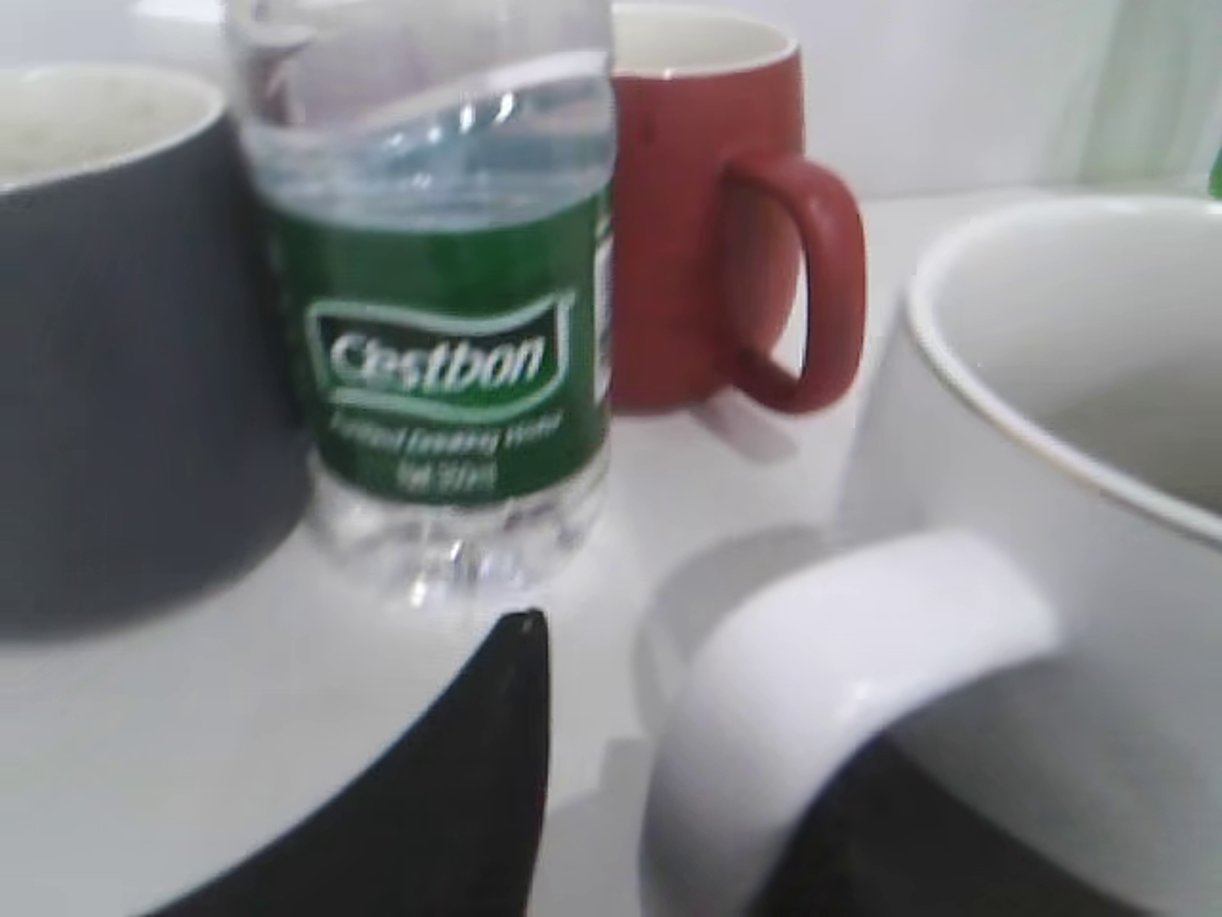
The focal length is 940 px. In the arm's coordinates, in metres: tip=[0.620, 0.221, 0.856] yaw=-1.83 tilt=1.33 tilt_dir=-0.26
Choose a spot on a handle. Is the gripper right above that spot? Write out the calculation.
Handle: pixel (821, 709)
Where the gripper would land: (626, 854)
Offset right in the image ≈ 0.015 m
Offset up in the image ≈ -0.026 m, after correcting for the viewing angle (in raw pixels, the point is above the landing spot)
Image right, in the arm's axes = (cos(yaw), sin(yaw)) = (cos(-1.83), sin(-1.83)) = (-0.256, -0.967)
Image up, in the arm's axes = (-sin(yaw), cos(yaw)) = (0.967, -0.256)
Move = offset right × image right + offset up × image up = 0.015 × (-0.256, -0.967) + (-0.026) × (0.967, -0.256) = (-0.029, -0.008) m
New position = tip + move = (0.620, 0.221) + (-0.029, -0.008) = (0.591, 0.213) m
Distance to move = √((-0.029)² + (-0.008)²) = 0.030 m
Lined up (within 0.02 m)? 0.030 ≥ 0.02, so no
